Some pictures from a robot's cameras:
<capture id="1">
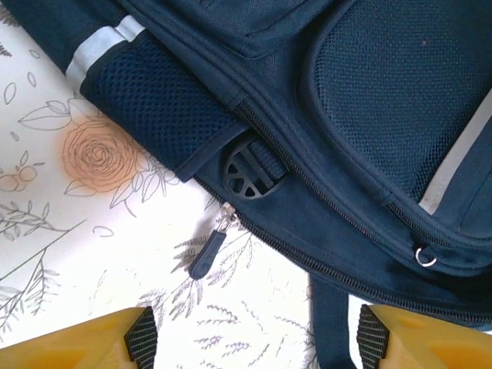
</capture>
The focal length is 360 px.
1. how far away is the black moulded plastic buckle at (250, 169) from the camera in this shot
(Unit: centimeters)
18.7 cm
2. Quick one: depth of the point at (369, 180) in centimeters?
18.0 cm
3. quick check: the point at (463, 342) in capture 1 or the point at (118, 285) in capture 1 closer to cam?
the point at (463, 342) in capture 1
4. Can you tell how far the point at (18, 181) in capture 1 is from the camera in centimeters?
18.9 cm
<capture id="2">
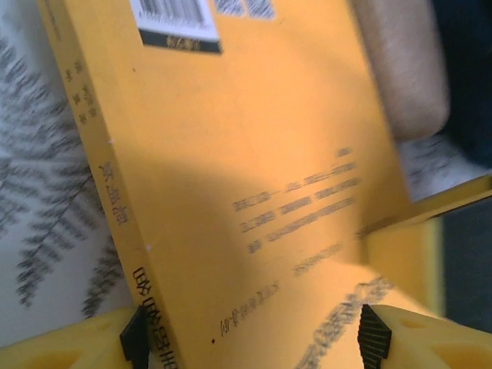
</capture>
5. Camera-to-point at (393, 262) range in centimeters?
14.1 cm
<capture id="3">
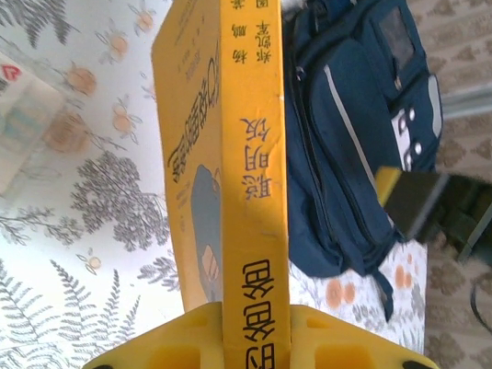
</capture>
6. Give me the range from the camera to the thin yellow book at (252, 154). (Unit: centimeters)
6.8 cm
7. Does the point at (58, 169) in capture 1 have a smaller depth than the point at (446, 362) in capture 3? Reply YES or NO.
YES
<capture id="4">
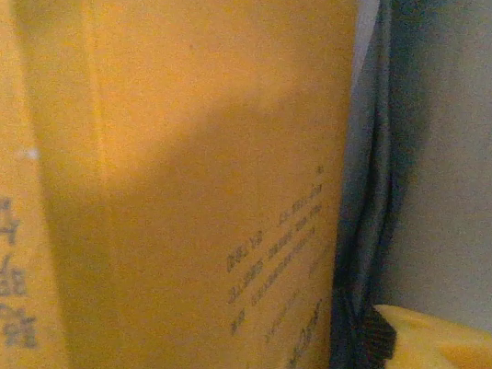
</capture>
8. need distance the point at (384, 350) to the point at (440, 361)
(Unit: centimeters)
1.6 cm
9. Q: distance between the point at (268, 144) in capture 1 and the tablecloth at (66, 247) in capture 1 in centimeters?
12.0 cm
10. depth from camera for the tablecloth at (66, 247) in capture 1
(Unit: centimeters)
18.9 cm
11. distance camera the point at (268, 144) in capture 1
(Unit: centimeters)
18.4 cm
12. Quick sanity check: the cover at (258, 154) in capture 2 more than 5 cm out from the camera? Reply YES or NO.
YES
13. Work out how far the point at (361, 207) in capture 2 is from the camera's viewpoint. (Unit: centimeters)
16.1 cm
